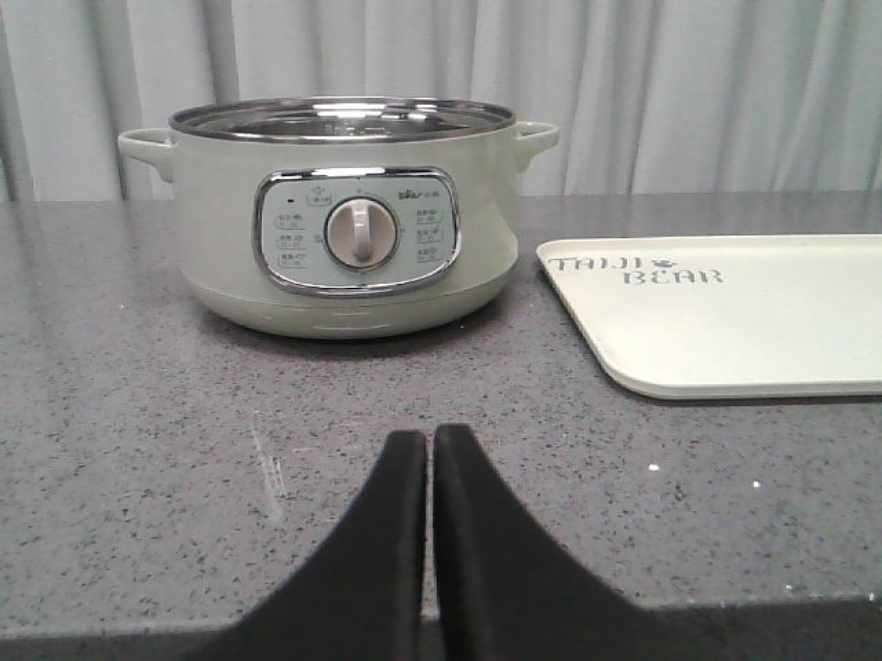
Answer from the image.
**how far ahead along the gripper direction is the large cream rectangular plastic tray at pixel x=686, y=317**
About 0.329 m

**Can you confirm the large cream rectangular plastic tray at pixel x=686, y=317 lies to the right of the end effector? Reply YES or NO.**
YES

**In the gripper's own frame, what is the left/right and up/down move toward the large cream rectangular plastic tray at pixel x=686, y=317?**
0.185 m to the right, 0.112 m down

